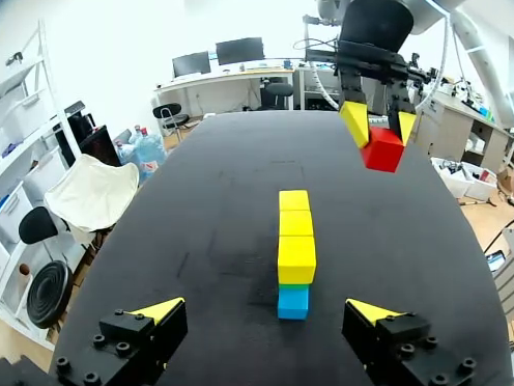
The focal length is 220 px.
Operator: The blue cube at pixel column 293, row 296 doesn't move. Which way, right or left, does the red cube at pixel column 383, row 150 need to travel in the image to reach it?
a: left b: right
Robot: a
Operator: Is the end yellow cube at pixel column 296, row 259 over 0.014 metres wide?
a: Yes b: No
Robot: a
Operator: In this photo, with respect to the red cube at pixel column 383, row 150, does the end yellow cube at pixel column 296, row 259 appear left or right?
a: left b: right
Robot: a
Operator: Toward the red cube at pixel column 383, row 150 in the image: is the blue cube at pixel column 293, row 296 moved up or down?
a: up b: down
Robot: a
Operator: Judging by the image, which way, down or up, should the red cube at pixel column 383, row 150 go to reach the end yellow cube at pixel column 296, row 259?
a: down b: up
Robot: a
